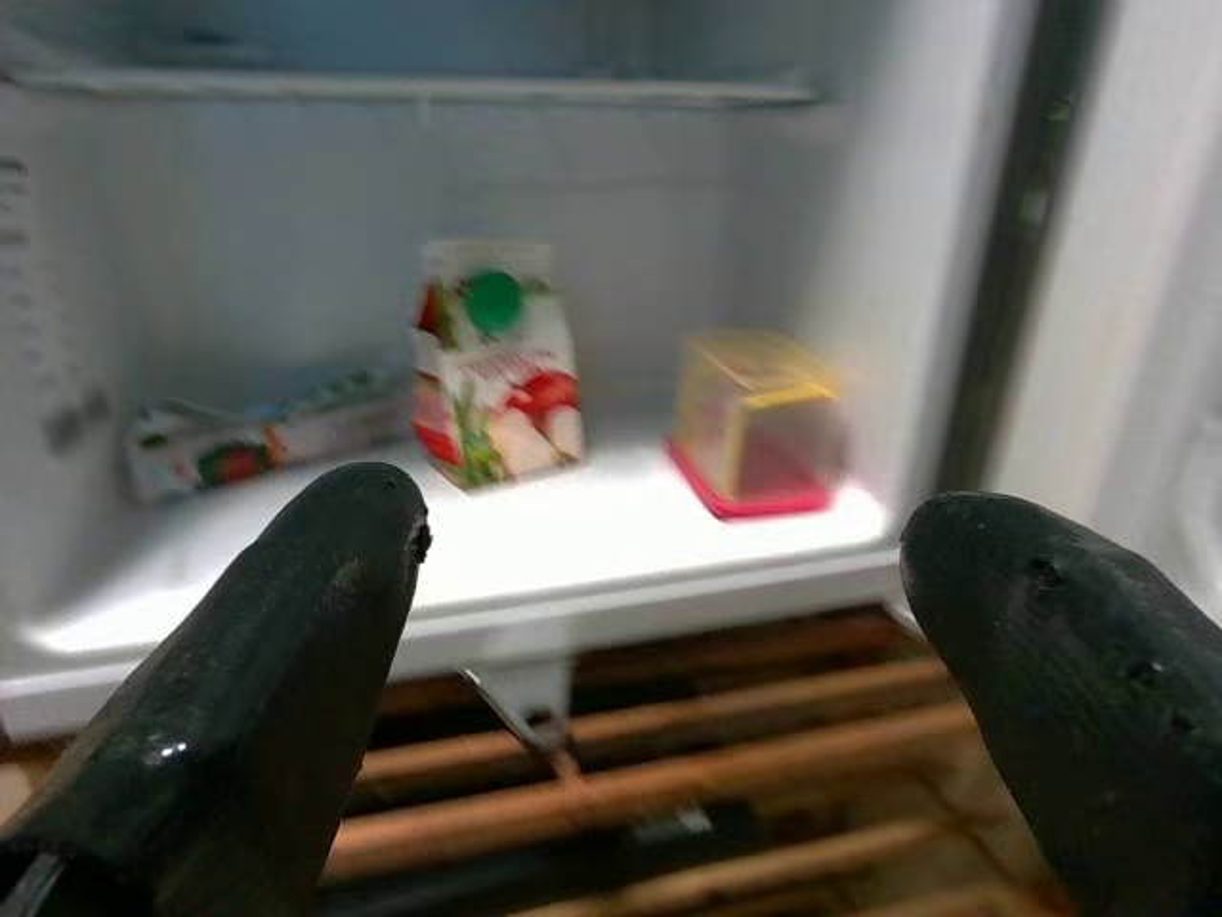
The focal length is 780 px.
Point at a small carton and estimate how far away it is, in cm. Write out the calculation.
Pixel: (499, 396)
Edge pixels: (482, 241), (502, 479)
Apparent span = √((502 - 482)² + (479 - 241)²) = 239 px
Physical span ≈ 11.8 cm
Depth = focal length · physical span / apparent span = 780 · 11.8 / 239 = 38.5 cm
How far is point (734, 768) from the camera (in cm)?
28.6
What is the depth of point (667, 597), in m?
0.329
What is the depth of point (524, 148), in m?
0.423
